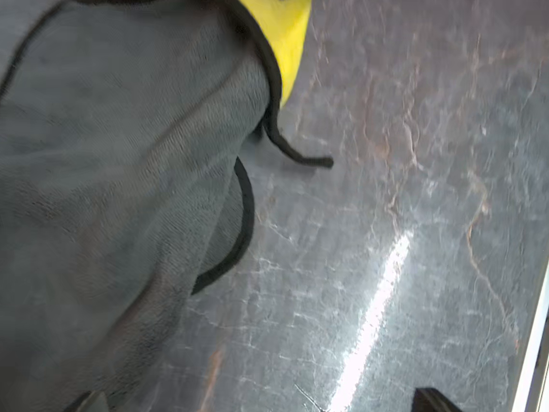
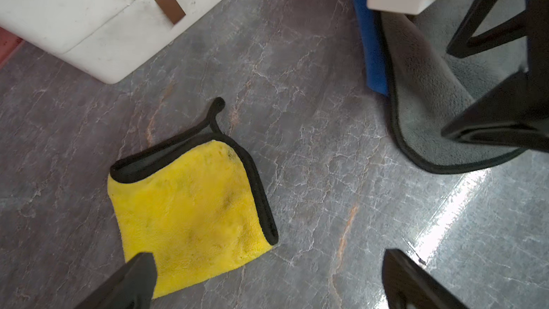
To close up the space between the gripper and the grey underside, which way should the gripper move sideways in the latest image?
Right

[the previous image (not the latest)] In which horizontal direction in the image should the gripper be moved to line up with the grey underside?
Left

